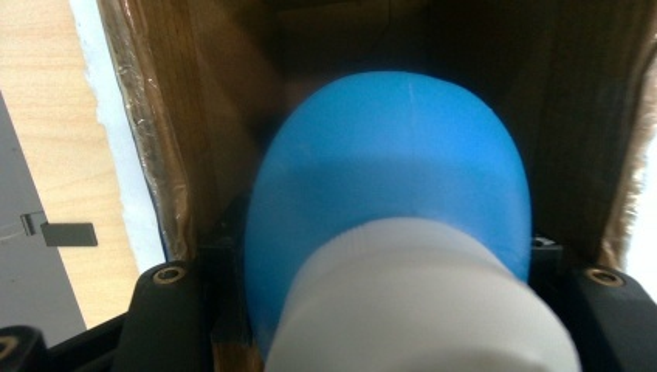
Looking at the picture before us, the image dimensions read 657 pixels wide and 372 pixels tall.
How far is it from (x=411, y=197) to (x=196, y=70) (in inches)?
2.42

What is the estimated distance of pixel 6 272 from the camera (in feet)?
3.090

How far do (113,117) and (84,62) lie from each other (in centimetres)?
4.3

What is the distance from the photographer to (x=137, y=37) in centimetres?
6.1

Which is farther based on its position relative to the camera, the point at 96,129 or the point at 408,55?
the point at 96,129

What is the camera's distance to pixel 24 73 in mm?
245

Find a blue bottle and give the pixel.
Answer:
(388,179)

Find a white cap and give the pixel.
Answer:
(422, 309)

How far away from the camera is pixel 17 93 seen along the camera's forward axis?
0.820ft

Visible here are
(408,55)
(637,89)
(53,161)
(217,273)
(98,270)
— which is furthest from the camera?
(98,270)

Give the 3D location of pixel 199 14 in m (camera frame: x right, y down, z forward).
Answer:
(-0.035, -0.046, 0.090)

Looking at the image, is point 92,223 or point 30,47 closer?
point 30,47

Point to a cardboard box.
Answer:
(192, 117)

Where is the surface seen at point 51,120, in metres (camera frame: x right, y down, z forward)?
(-0.211, -0.051, 0.255)

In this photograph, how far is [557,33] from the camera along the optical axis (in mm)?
86

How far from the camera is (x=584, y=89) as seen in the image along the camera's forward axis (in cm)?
7.6

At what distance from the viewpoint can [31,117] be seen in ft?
0.837

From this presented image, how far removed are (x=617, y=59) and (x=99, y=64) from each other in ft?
0.903

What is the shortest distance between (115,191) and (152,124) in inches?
9.82

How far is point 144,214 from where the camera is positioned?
0.867 feet
